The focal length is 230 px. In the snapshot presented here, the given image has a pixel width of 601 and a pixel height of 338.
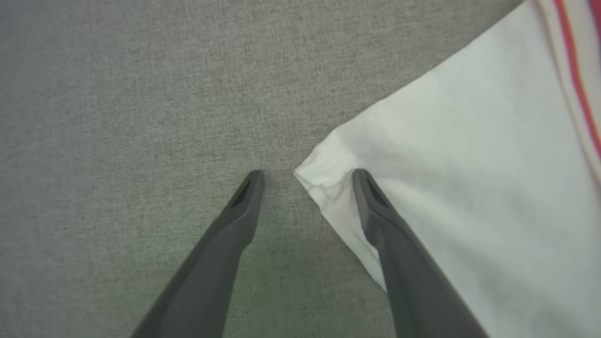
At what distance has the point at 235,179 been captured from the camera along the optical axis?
102 millimetres

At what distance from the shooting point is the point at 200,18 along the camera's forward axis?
111mm

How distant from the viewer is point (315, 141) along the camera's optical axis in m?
0.10

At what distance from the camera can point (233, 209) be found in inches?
3.15

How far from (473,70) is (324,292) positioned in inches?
4.38

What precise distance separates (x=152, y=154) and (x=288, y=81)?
73 mm

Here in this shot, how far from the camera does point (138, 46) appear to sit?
4.50 inches

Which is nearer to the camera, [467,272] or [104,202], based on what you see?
[467,272]

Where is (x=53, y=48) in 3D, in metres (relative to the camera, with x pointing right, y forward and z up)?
(-0.142, 0.123, 0.065)

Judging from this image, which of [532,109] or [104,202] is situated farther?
[104,202]

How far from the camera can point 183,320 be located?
0.05 m

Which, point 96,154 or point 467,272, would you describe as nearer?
point 467,272

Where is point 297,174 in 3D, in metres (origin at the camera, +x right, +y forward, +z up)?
(-0.001, 0.099, -0.006)

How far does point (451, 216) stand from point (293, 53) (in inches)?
3.78

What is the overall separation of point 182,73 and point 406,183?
11.4 centimetres

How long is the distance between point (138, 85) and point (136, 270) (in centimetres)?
9.1

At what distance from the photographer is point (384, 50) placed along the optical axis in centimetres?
9.8

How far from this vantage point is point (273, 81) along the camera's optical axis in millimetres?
103

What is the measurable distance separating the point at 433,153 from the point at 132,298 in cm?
15.2

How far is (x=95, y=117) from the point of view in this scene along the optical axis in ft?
0.38

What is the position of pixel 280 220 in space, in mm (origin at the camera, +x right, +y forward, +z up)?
(-8, 99, -26)
